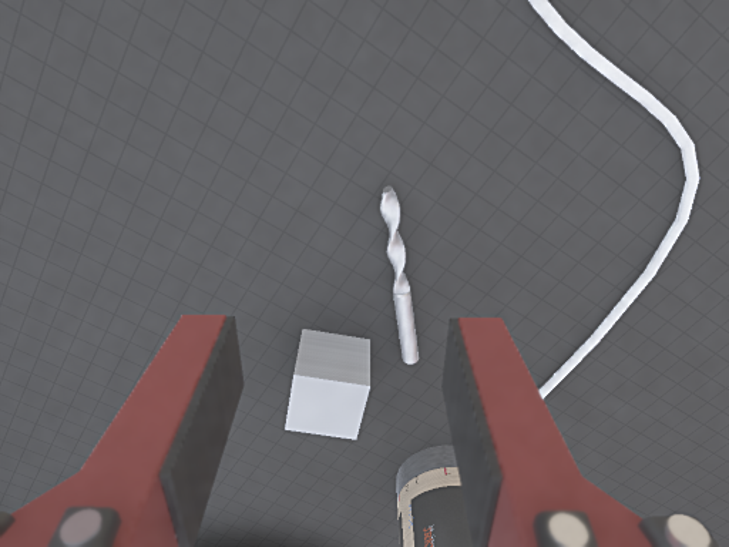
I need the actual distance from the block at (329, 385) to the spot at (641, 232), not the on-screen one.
14.9cm

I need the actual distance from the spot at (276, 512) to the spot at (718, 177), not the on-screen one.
29.2cm

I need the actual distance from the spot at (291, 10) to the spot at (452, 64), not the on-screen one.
6.0cm

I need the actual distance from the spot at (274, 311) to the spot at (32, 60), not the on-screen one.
13.5cm

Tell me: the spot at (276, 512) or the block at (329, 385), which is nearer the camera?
the block at (329, 385)

